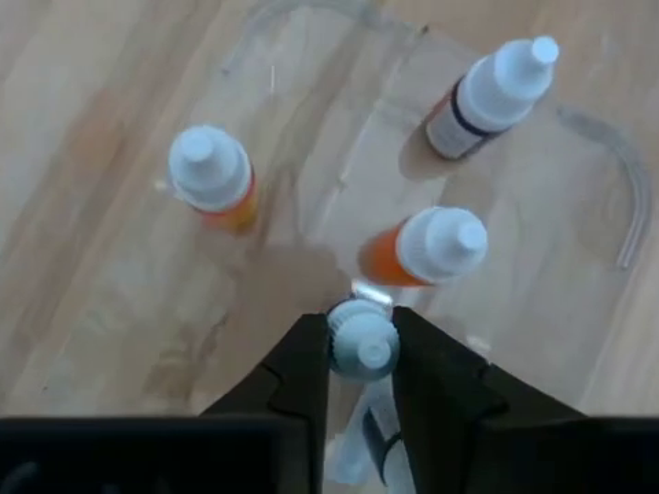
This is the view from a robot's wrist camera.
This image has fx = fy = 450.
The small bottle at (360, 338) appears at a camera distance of 3.5 inches.
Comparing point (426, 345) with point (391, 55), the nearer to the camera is point (426, 345).
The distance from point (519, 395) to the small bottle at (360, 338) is 1.3 inches.
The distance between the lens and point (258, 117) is 5.4 inches.
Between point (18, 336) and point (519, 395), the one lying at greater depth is point (18, 336).
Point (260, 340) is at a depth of 5.1 inches.
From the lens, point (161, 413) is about 4.9 inches away.
